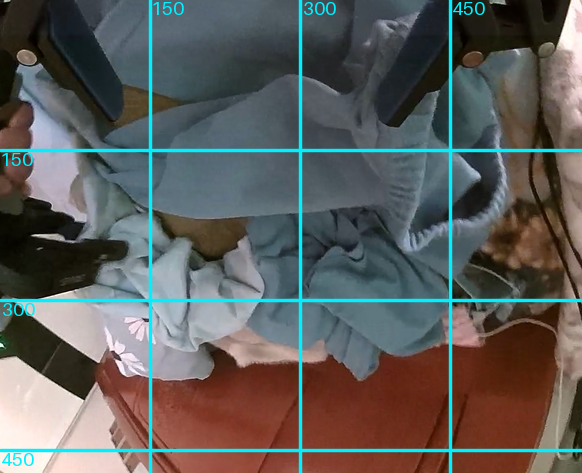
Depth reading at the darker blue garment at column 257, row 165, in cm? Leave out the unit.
18.2
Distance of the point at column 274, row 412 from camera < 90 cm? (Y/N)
Y.
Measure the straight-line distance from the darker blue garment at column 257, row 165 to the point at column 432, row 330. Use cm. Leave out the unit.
21.2
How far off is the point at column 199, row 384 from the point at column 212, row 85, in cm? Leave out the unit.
70.8
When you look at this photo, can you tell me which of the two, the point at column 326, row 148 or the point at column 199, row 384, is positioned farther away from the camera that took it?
point at column 199, row 384
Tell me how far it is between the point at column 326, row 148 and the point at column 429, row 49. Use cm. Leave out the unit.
10.6
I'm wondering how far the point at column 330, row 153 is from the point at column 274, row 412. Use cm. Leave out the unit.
50.3
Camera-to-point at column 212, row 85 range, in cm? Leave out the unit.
19.2
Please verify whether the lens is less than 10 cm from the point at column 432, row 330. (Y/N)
N.
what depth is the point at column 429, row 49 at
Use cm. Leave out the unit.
6.6
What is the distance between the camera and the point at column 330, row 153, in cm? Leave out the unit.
17.0
